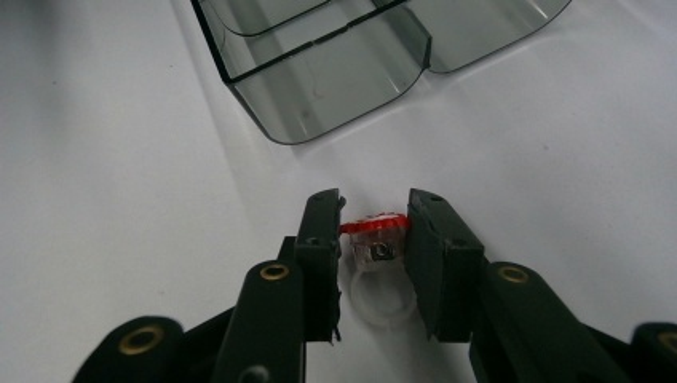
**what is the distance from camera to pixel (324, 171) minus the distance to pixel (382, 331)
(A) 3.8 centimeters (B) 2.2 centimeters**
(B) 2.2 centimeters

**what is the distance from camera to pixel (171, 27) minus the distance to pixel (56, 206)
(A) 2.6 centimeters (B) 1.2 centimeters**
(A) 2.6 centimeters

**How far back from the lens is pixel (292, 104)?
(A) 2.2 centimeters (B) 10.5 centimeters (C) 4.8 centimeters**
(B) 10.5 centimeters

**how far away is pixel (380, 297) from the camera in this shot
(A) 7.3 centimeters (B) 5.1 centimeters (C) 10.7 centimeters (D) 3.5 centimeters**
(C) 10.7 centimeters

**Report the point-to-point distance between pixel (324, 171) and pixel (292, 104).
(A) 2.9 centimeters (B) 11.4 centimeters (C) 7.2 centimeters (D) 4.6 centimeters**
(A) 2.9 centimeters

**How far from pixel (56, 206) is pixel (382, 331)?
(A) 41.9 centimeters (B) 24.0 centimeters (C) 13.7 centimeters (D) 73.3 centimeters**
(C) 13.7 centimeters

**Based on this photo, what's the distance between pixel (618, 66) and pixel (171, 27)?
(A) 18.7 centimeters (B) 9.6 centimeters (C) 70.4 centimeters (D) 36.3 centimeters**
(A) 18.7 centimeters

